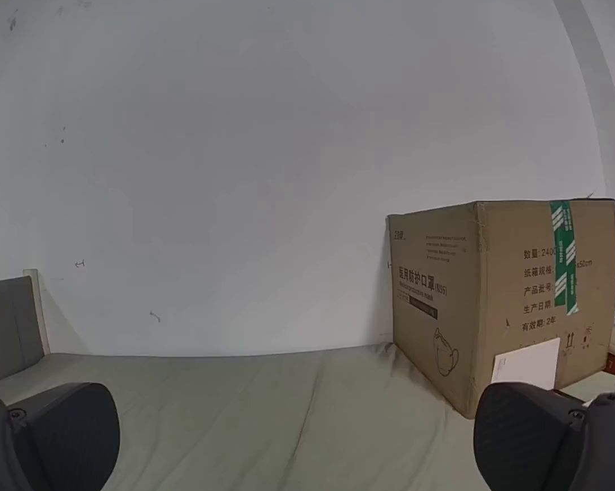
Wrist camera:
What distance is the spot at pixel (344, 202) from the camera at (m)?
roughly 1.196 meters
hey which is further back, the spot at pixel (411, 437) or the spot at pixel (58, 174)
the spot at pixel (58, 174)
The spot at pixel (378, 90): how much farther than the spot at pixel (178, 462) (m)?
roughly 0.667 meters
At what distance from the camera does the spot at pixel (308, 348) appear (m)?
roughly 1.199 meters
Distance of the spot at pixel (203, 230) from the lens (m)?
roughly 1.153 meters
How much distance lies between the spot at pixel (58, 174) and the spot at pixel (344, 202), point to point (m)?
roughly 1.226 meters
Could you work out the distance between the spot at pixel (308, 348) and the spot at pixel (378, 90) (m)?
roughly 1.066 meters
